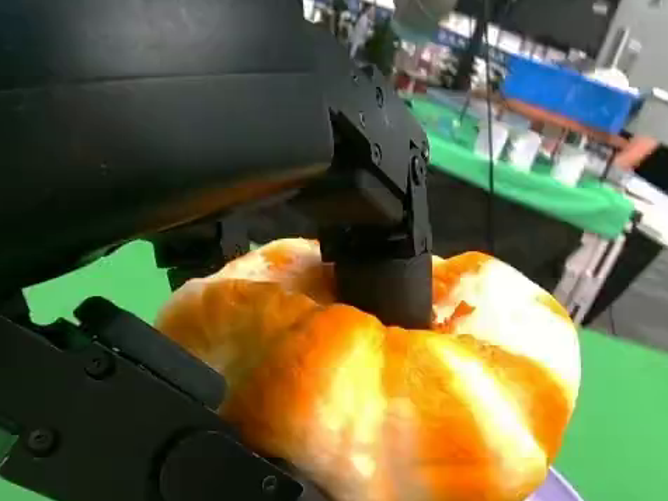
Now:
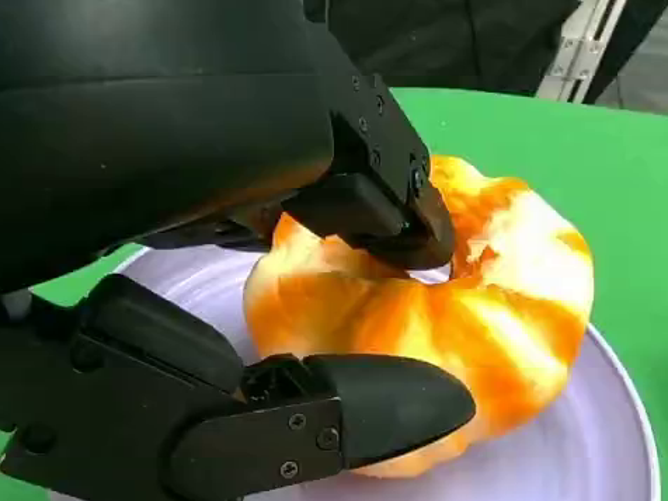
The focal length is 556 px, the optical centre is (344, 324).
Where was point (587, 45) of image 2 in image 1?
[586, 279]
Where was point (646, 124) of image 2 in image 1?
[635, 353]
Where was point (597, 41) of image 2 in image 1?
[595, 277]
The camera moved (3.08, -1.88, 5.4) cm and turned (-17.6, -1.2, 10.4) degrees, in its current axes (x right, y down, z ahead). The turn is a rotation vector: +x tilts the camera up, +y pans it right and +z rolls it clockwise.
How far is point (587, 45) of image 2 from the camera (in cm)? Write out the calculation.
Same point in image 1: (586, 279)
Lens distortion: small
Corrected for the turn = (586, 279) rotated by (17.6, 1.2, -10.4) degrees = (593, 46)
Shift in x = 593 - 587 = 6 px, too small to triangulate
Depth by eye: about 87.5 cm
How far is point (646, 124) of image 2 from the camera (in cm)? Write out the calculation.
Same point in image 1: (635, 353)
Lens distortion: small
Corrected for the turn = (635, 353) rotated by (17.6, 1.2, -10.4) degrees = (649, 121)
Shift in x = 649 - 646 = 3 px, too small to triangulate
Depth by eye: about 47.3 cm
